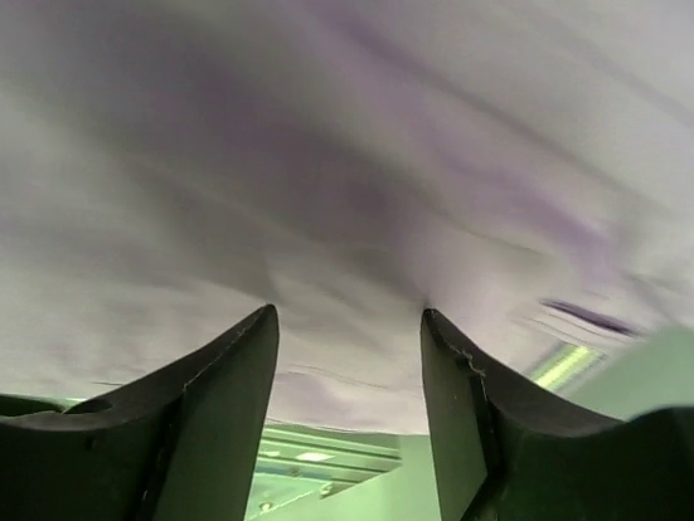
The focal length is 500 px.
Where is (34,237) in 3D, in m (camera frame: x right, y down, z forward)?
(-0.075, -0.006, 0.120)

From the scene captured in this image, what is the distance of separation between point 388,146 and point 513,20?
0.111ft

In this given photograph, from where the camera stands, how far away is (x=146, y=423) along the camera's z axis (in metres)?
0.06

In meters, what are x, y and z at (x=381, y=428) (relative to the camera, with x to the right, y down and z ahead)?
(0.016, 0.079, 0.232)

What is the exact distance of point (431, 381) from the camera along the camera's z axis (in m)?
0.12

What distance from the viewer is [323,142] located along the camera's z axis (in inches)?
4.07

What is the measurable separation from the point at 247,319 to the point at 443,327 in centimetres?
5.0

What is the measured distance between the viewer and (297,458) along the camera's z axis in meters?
0.31

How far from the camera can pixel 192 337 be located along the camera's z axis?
0.528 feet

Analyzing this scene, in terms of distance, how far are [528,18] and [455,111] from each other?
21mm

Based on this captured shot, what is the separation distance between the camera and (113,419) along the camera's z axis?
0.208ft

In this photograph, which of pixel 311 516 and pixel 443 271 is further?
pixel 311 516

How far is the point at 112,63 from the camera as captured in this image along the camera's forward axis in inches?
3.43

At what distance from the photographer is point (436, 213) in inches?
4.85

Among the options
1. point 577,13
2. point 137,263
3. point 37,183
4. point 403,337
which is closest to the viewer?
point 577,13

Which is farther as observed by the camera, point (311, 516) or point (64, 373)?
point (311, 516)

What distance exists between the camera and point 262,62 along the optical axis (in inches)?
3.49

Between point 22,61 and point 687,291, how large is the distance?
0.664ft

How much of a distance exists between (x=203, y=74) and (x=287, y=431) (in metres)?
0.23

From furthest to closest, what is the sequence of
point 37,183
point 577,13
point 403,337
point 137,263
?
point 403,337, point 137,263, point 37,183, point 577,13

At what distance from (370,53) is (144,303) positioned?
0.319 feet

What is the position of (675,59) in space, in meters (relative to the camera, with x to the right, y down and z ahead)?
(0.065, -0.040, 0.094)

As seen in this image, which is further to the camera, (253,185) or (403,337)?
(403,337)
